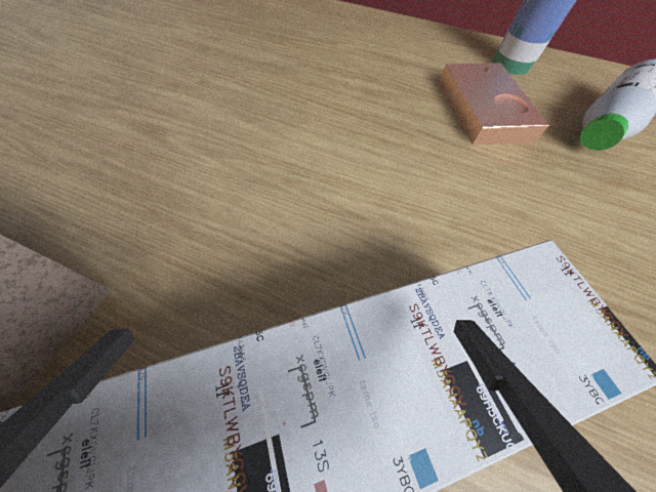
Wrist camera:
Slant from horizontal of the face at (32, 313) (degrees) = 90
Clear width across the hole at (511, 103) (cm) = 3
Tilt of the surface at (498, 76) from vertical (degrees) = 90
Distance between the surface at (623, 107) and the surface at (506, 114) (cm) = 10
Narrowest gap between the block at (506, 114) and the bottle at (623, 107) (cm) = 3
